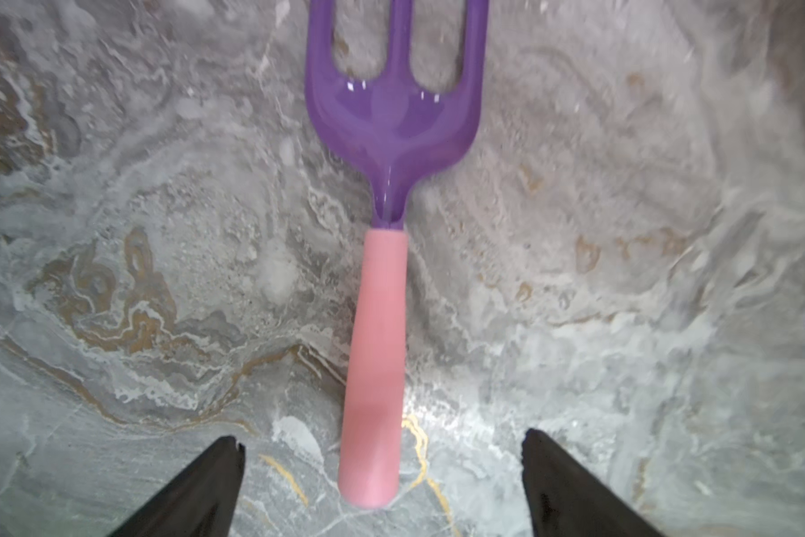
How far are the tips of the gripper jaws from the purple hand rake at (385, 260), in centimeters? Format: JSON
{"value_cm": 5.8}

